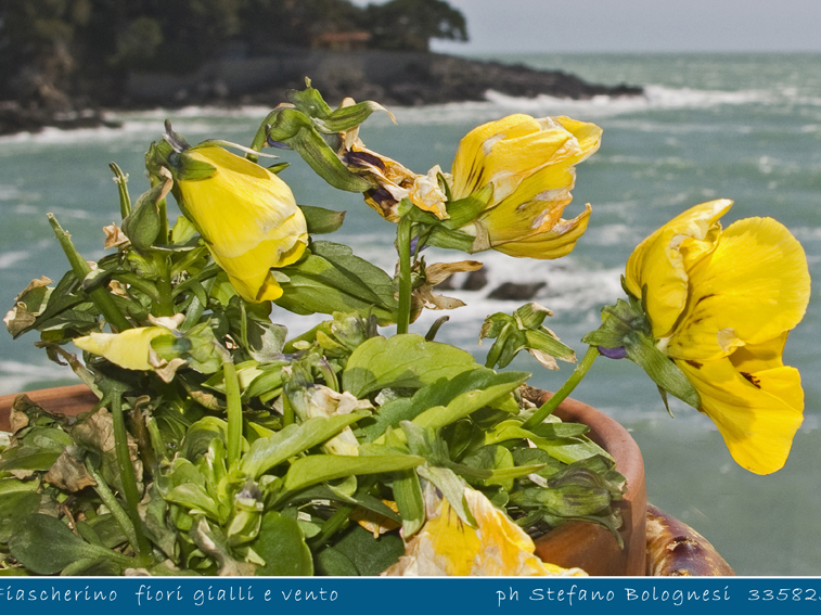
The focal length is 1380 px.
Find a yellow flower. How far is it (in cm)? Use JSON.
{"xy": [730, 321], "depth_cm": 34.5}
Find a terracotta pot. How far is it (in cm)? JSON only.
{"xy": [553, 542], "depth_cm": 34.7}
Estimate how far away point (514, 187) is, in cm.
35.2
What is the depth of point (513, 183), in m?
0.351
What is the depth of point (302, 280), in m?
0.354
